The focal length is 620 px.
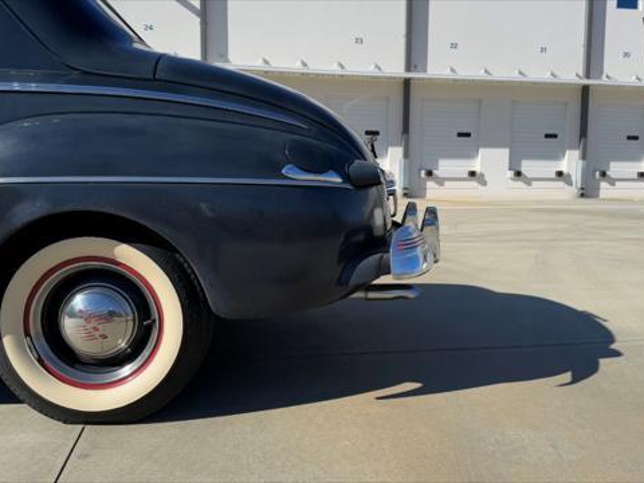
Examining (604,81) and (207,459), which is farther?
(604,81)

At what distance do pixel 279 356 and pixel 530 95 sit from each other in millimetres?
17390

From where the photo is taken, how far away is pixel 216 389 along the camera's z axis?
3.22m

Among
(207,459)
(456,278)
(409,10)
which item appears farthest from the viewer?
(409,10)

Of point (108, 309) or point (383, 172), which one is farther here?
point (383, 172)

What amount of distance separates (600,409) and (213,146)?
2233 millimetres

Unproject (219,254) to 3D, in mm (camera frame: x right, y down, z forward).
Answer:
(-433, 54, 2615)

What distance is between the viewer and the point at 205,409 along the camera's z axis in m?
2.97

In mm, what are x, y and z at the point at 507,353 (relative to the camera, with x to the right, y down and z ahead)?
(1158, 697, 3801)

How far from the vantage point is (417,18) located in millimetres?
17864

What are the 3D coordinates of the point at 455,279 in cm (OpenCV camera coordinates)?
(132, 38, 603)

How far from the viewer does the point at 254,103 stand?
2.74 meters

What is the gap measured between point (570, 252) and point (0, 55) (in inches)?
271

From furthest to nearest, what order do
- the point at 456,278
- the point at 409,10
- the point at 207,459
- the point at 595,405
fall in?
the point at 409,10, the point at 456,278, the point at 595,405, the point at 207,459

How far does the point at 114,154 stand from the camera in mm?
2531

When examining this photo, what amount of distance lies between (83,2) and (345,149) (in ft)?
4.40

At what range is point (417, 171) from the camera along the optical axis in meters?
18.6

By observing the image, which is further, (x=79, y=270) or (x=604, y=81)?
(x=604, y=81)

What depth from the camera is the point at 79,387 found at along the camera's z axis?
276 cm

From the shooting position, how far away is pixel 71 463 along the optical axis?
2477 millimetres

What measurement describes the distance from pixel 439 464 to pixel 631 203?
17.1 meters

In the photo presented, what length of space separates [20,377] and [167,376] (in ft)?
2.06

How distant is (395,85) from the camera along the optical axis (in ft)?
59.5
